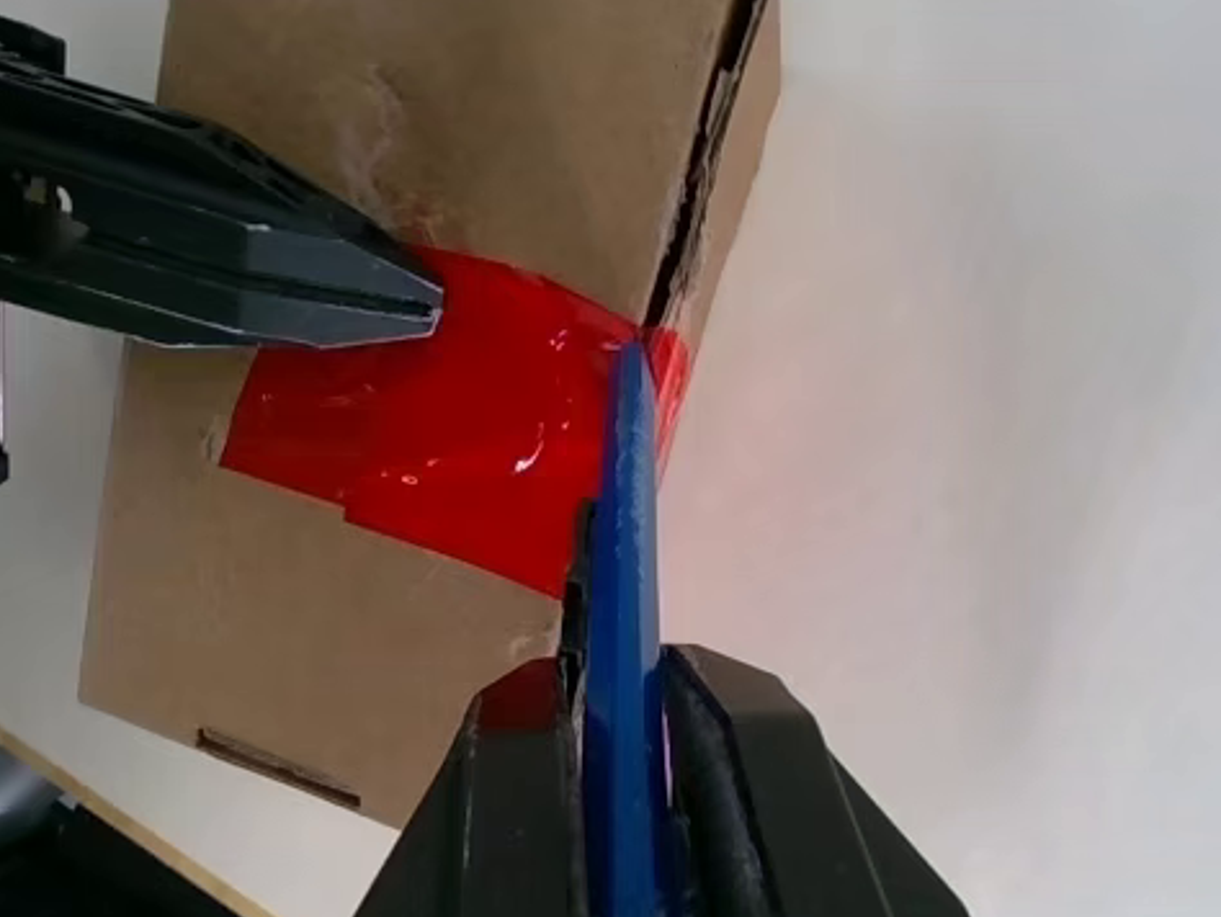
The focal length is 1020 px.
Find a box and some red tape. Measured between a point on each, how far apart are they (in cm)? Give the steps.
Box: pixel (562, 135), depth ≈ 14.6 cm
Red tape: pixel (454, 444), depth ≈ 15.8 cm
Gap across the image ≈ 4.6 cm
Depth gap = 15.8 - 14.6 = 1.2 cm
Straight-line distance = √(gap across the image² + depth gap²) = √(4.6² + 1.2²) = 4.8 cm
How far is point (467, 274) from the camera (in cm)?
15.4
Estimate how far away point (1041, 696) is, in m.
0.213
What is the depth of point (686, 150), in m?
0.142
